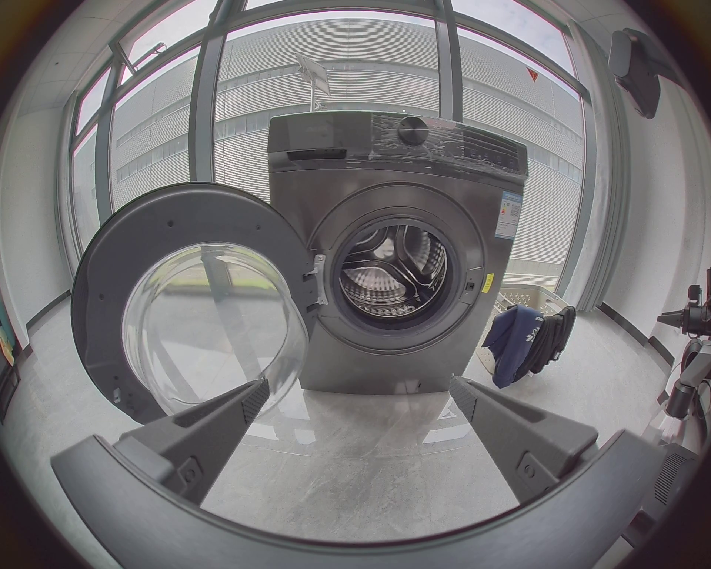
I need the actual distance from the point at (417, 433) to the point at (523, 244), not the on-screen one.
153.5 cm
farther from camera: the point at (226, 169) or the point at (334, 325)?
The point at (226, 169)
What depth does the camera see the point at (523, 244) at?
119.9 cm
What is the depth value of the point at (437, 120)?
29.4 cm
Could you estimate how far the point at (417, 433) is from the camera?
52.0 cm
Estimate how far from the lens the point at (441, 438) is.
49.2 cm
How far apart are the point at (441, 438) and the point at (334, 325) in real space, point to point?
52.1 cm
